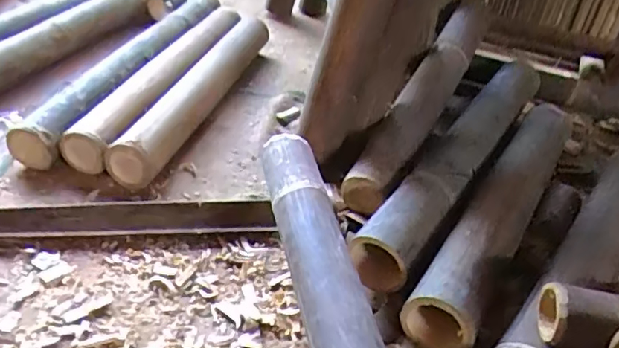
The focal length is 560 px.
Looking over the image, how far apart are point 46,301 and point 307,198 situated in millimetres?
316

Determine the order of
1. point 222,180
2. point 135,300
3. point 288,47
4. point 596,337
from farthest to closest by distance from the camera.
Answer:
point 288,47 > point 222,180 > point 135,300 > point 596,337

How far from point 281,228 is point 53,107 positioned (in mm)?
426

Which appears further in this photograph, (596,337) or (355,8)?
(355,8)

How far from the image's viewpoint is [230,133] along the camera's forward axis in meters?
0.91

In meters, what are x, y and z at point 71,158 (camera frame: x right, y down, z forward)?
(-0.338, -0.023, 0.799)

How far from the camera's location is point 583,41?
3.719 feet

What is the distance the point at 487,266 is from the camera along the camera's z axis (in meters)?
0.61

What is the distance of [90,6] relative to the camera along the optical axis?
1.06 metres

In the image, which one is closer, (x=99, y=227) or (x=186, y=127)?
(x=99, y=227)

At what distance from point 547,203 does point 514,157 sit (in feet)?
0.27

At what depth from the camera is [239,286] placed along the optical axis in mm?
675

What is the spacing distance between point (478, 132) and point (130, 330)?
554mm

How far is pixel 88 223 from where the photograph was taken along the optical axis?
2.328 ft

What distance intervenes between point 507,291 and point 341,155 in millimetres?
302

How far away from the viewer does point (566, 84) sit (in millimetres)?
1053

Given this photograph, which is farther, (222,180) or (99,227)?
(222,180)

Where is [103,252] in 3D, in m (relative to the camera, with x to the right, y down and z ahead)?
(-0.252, 0.096, 0.690)

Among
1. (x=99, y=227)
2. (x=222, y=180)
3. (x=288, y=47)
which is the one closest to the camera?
(x=99, y=227)

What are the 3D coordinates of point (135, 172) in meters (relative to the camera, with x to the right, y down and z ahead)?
(-0.243, -0.003, 0.790)

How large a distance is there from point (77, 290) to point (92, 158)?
0.22 m

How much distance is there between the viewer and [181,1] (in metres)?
1.15

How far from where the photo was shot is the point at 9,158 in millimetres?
808
